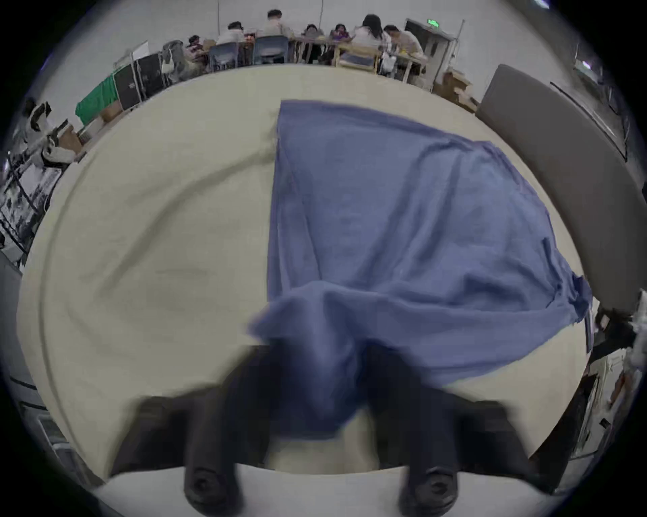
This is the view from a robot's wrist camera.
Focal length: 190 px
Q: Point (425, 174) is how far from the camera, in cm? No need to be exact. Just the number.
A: 22
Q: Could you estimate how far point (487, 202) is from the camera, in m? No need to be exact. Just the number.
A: 0.22
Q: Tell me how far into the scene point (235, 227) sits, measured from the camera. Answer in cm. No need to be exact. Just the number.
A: 14
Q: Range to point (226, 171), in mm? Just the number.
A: 174
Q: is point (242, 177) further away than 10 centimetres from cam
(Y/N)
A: Y
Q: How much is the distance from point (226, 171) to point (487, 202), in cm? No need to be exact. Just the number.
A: 36
